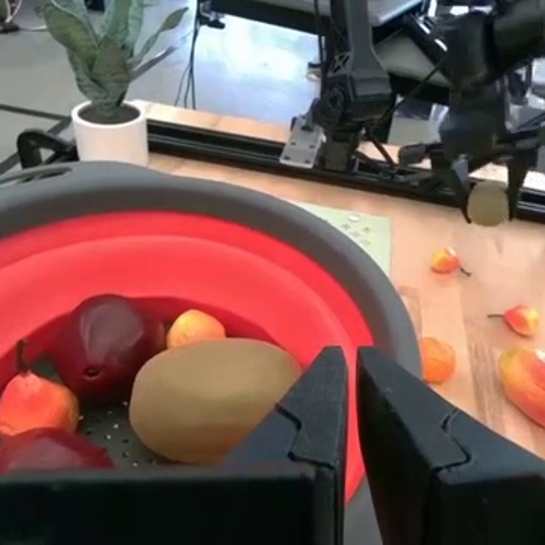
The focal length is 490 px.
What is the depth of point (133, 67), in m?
0.623
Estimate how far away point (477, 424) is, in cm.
6.9
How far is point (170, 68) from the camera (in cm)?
334.4
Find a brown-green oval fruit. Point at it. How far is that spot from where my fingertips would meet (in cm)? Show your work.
Where the fingertips would meet: at (347, 363), depth ≈ 11.0 cm
Brown-green oval fruit: at (212, 385), depth ≈ 17.9 cm
Ahead = object depth - fingertip depth = 17.9 - 11.0 = 6.9 cm
Right of the fingertips ≈ -4.3 cm
Down from the fingertips ≈ 2.0 cm
Straight-line distance = sqrt(ahead^2 + right^2 + down^2) = sqrt(6.9^2 + (-4.3)^2 + 2.0^2) = 8.4 cm
